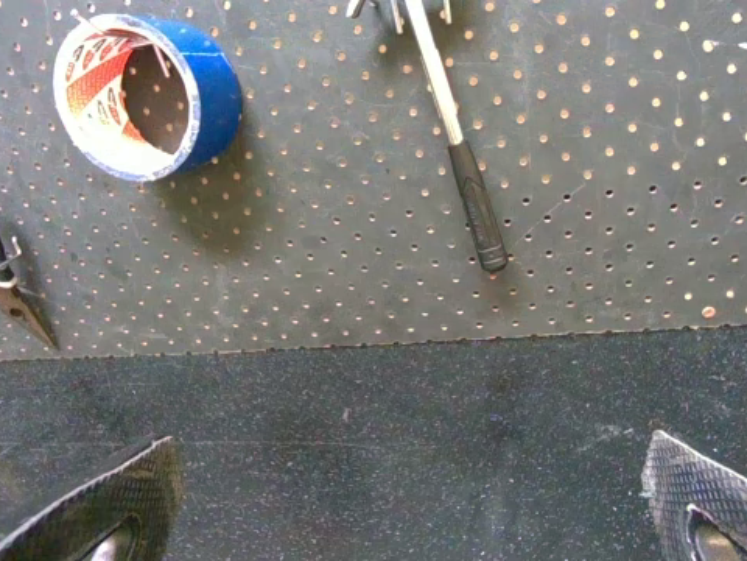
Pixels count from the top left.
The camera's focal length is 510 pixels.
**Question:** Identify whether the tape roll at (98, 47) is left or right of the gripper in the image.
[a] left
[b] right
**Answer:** [a]

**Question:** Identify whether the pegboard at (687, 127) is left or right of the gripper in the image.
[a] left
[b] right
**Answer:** [b]

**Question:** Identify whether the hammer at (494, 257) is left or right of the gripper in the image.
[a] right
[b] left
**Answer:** [a]

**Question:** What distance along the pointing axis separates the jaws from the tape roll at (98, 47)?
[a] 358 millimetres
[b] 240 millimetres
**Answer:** [b]

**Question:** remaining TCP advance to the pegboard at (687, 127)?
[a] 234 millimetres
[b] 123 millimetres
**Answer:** [a]

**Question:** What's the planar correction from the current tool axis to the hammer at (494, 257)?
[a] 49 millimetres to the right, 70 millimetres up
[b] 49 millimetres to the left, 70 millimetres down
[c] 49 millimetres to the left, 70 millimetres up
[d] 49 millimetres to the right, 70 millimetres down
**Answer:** [d]

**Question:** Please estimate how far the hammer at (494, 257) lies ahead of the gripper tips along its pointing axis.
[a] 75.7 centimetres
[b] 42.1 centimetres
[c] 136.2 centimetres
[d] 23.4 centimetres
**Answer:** [d]

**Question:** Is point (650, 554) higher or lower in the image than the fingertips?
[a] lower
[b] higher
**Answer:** [a]

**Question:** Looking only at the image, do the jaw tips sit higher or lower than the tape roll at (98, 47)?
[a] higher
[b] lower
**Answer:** [b]

